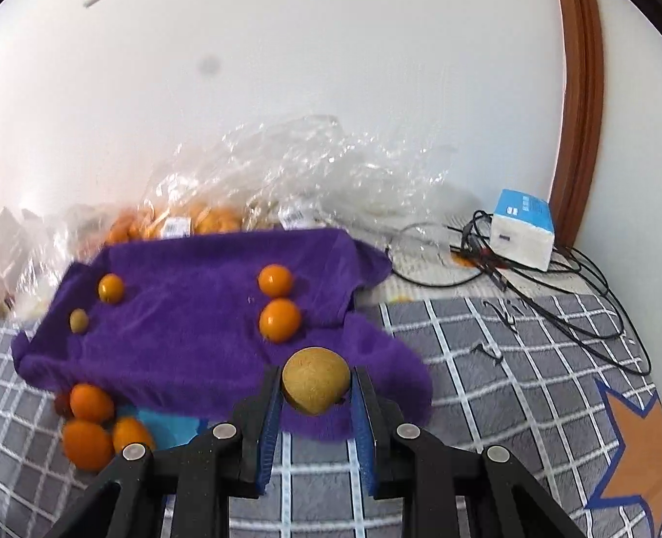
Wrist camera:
Distance from the spot at (428, 245) to the spot at (365, 89)? Answer in metres. Digits only.
=> 0.242
distance camera the spot at (428, 245)
Answer in metres. Digits only.
=> 0.358
distance from camera to the spot at (488, 428)? Answer in metres. Digits only.
=> 0.164
How far back from the lens is the spot at (122, 284)? Answer in metres. Digits only.
=> 0.283
Can you tell how far the spot at (249, 526) is from the camera? Answer in metres. Digits only.
=> 0.120
